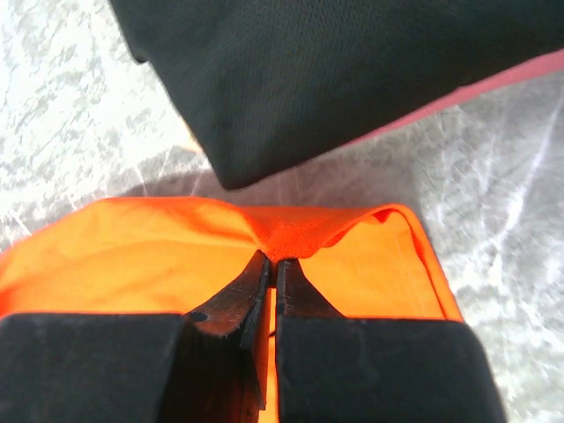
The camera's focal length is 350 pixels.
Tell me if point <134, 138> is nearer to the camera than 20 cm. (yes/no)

no

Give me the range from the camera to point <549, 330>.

21.7 cm

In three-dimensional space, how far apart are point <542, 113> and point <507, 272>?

9.6 cm

